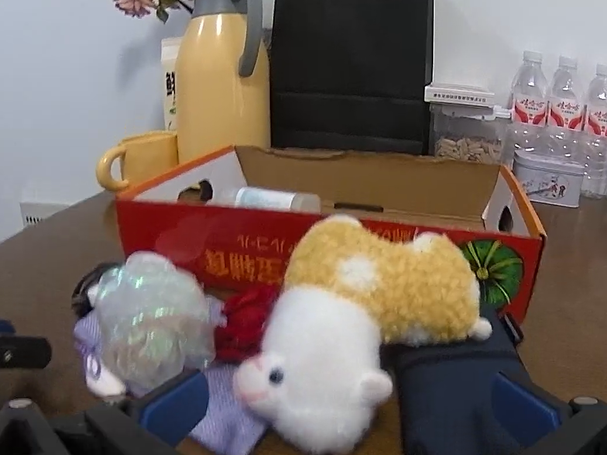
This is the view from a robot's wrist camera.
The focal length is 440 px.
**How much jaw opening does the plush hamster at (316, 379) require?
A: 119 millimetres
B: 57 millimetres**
B

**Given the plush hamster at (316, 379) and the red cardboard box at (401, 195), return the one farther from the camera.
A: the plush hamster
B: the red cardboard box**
B

